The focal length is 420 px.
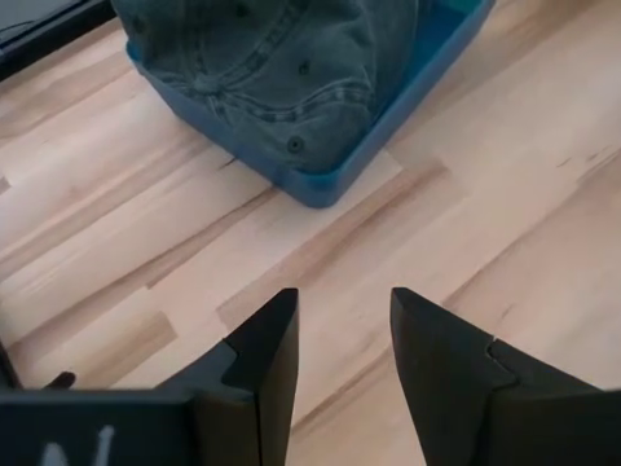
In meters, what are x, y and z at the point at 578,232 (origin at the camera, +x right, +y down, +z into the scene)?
(0.200, 0.000, 0.310)

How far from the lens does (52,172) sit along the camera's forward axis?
341 millimetres

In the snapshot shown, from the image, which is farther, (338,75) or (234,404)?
(338,75)

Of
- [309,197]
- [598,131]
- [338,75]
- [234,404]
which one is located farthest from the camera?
[598,131]

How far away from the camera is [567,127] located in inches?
13.41

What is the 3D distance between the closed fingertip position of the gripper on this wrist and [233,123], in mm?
198

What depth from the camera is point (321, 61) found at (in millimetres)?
275

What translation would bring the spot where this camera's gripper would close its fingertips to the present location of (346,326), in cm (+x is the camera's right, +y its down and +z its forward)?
(1.5, 4.5, 18.1)

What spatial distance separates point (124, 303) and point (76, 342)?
0.041 meters

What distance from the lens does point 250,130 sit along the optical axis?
0.271 metres

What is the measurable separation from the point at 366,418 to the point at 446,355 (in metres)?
0.223

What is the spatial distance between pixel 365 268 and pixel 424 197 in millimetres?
74

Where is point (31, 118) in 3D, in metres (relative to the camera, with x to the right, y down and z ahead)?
(-0.242, -0.099, 0.360)

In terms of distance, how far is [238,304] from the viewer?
29.8cm

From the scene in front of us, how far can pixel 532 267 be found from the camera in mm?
302

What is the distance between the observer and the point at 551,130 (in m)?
0.340

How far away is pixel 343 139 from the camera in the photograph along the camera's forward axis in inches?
10.21

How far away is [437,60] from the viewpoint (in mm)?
303

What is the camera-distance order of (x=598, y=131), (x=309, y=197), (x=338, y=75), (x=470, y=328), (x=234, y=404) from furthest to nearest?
1. (x=598, y=131)
2. (x=309, y=197)
3. (x=338, y=75)
4. (x=470, y=328)
5. (x=234, y=404)

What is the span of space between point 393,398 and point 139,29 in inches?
11.12

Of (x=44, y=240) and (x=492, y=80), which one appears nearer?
(x=44, y=240)

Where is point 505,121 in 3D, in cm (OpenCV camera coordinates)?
(16.0, -9.2, 34.4)

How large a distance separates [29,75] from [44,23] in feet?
0.191

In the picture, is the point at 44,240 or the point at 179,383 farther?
the point at 44,240

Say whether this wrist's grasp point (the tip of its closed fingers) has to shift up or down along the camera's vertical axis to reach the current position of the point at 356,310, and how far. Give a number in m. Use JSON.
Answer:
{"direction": "down", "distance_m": 0.034}

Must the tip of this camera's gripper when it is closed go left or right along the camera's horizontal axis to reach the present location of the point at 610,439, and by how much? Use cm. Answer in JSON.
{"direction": "right", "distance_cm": 1.8}

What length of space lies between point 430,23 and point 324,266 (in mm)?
245
